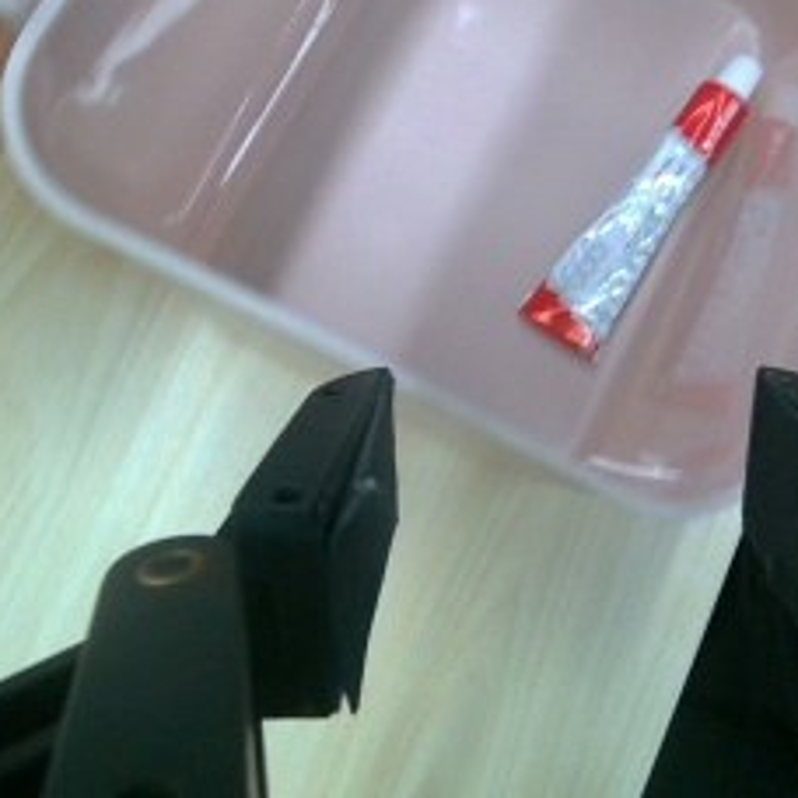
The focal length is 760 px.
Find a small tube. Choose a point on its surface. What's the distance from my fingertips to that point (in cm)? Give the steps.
Where the fingertips would meet: at (569, 421), depth: about 11.2 cm
Small tube: at (575, 302), depth: about 26.6 cm
Forward = object depth - fingertip depth = 26.6 - 11.2 = 15.4 cm
Right of the fingertips: about 1.7 cm
Down from the fingertips: about -3.3 cm
Distance = sqrt(forward^2 + right^2 + down^2) = sqrt(15.4^2 + 1.7^2 + (-3.3)^2) = 15.8 cm
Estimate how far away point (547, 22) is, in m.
0.28
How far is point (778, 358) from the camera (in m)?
0.17
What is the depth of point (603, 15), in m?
0.29
